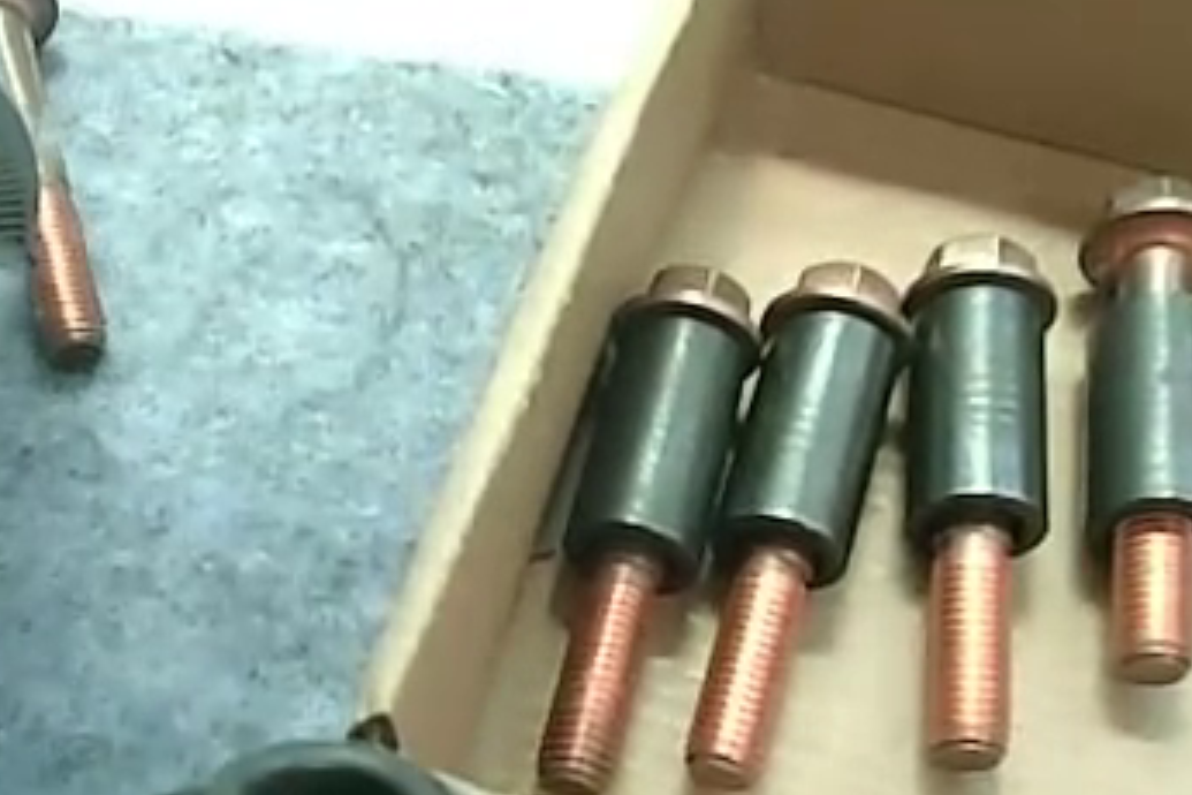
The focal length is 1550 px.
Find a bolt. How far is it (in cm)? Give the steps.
Pixel: (682, 354)
Edge pixels: (571, 515), (701, 550)
Apparent size = sqrt((701 - 571)**2 + (550 - 515)**2) = 135 px
Actual size ~ 1.7 cm
Depth = focal length * actual size / apparent size = 1550 * 1.7 / 135 = 19.5 cm
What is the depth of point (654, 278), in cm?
21.4
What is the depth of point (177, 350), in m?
0.228
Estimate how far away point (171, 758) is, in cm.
19.7
